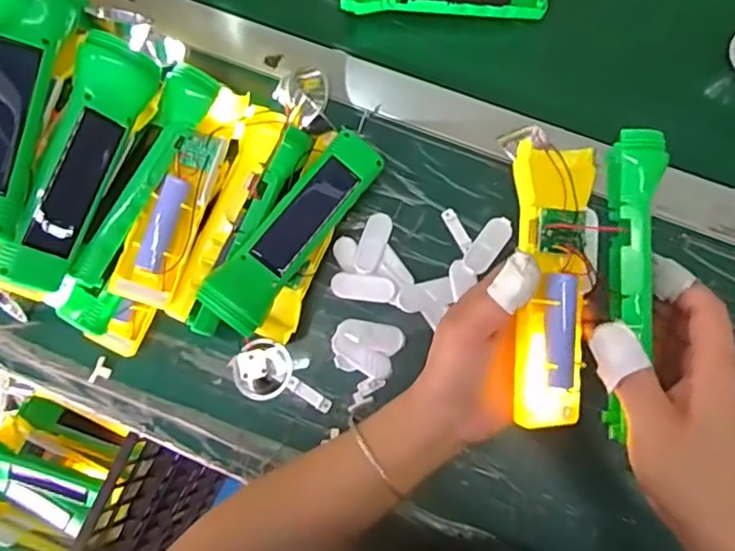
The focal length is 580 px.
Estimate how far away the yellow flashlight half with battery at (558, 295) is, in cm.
33.2
